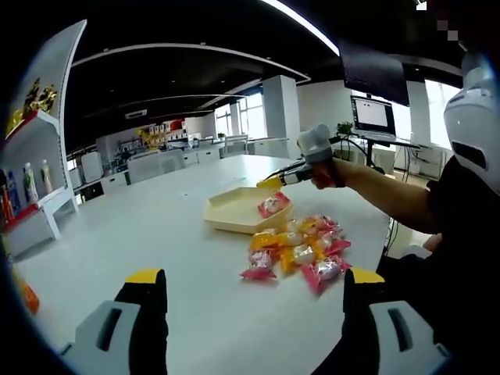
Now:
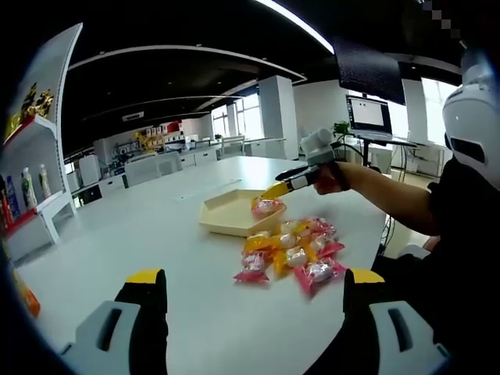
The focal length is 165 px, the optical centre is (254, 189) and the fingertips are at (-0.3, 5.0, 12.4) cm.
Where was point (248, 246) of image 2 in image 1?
[254, 243]
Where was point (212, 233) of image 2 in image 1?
[218, 230]
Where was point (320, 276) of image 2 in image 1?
[328, 274]
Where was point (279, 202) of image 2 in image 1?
[285, 200]
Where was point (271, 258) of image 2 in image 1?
[278, 256]
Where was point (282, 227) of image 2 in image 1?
[288, 225]
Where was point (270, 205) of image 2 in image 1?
[276, 203]
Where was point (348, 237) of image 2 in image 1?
[353, 235]
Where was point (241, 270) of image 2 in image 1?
[247, 267]
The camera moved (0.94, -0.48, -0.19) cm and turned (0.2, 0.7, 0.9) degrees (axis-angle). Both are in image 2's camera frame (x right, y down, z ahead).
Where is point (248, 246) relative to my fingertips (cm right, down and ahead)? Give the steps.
Same point in image 1: (254, 243)
Lens distortion: small
Corrected for the turn = (254, 243) rotated by (-0.2, -0.7, -0.9) degrees = (253, 244)
Parallax in x = 253 - 248 = 5 px, too small to triangulate
Estimated depth: about 26.7 cm
Right of the camera: about -1.1 cm
Down from the camera: about 9.7 cm
From the fingertips = (right, down, depth) - fingertips = (-1.1, 9.7, 26.7) - (-0.3, 5.0, 12.4) = (-0.8, 4.7, 14.3) cm
Between the fingers? no
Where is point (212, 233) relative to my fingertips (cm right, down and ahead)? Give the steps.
Same point in image 1: (218, 230)
Lens distortion: small
Corrected for the turn = (218, 230) rotated by (-0.2, -0.7, -0.9) degrees = (217, 231)
Parallax in x = 217 - 212 = 5 px, too small to triangulate
Estimated depth: about 34.1 cm
Right of the camera: about -9.1 cm
Down from the camera: about 9.7 cm
From the fingertips = (right, down, depth) - fingertips = (-9.1, 9.7, 34.1) - (-0.3, 5.0, 12.4) = (-8.8, 4.7, 21.7) cm
Between the fingers? no
